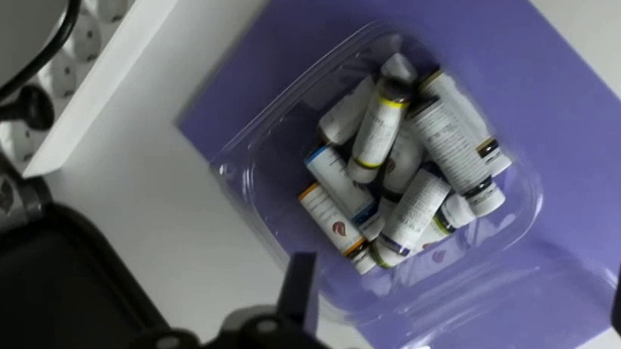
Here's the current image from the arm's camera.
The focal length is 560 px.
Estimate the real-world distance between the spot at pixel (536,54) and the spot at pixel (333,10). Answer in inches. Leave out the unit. 5.5
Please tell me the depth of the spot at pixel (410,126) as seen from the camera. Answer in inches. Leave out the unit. 14.2
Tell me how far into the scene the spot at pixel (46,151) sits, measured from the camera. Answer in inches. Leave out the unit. 20.7
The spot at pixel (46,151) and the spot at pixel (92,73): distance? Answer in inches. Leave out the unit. 4.1
